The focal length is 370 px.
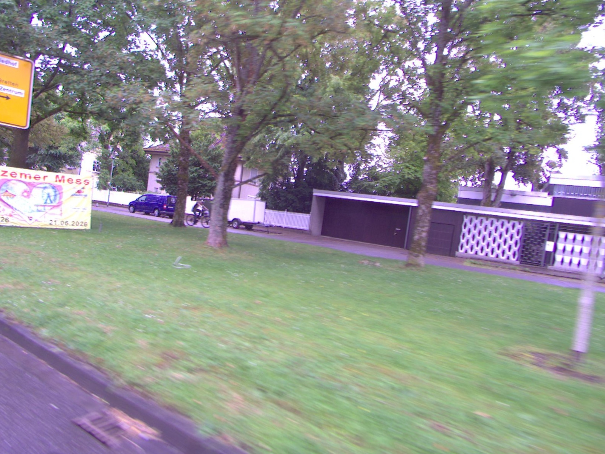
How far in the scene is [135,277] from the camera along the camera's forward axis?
21.5 ft

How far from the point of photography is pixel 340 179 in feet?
103

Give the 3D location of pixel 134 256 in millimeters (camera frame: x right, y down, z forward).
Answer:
(-3887, 664, 8553)

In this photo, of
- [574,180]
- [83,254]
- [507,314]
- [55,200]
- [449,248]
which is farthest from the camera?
[574,180]

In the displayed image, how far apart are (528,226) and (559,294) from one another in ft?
58.3

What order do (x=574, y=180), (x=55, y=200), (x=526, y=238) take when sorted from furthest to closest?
(x=574, y=180), (x=526, y=238), (x=55, y=200)

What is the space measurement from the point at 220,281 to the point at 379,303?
2962mm

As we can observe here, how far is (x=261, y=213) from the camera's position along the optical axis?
2633 centimetres

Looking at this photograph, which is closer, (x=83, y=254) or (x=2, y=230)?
(x=83, y=254)

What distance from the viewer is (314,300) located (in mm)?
6172

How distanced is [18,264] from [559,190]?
3118cm

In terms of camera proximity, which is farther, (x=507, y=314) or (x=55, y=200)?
(x=55, y=200)

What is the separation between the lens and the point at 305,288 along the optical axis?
23.7 feet

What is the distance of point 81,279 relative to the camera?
611cm

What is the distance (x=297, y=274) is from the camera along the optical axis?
28.6 ft

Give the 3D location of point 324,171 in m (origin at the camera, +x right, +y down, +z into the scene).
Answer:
(1.79, -4.37, 30.69)

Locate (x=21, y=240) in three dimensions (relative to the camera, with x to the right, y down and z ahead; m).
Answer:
(-6.89, 0.32, 9.02)

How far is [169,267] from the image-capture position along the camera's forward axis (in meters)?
7.87

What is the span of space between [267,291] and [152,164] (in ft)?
151

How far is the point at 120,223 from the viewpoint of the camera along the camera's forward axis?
17158 mm

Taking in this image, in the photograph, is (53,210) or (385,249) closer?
(53,210)

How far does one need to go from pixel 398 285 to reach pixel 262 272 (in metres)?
3.20

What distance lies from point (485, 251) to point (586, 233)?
28.0 feet
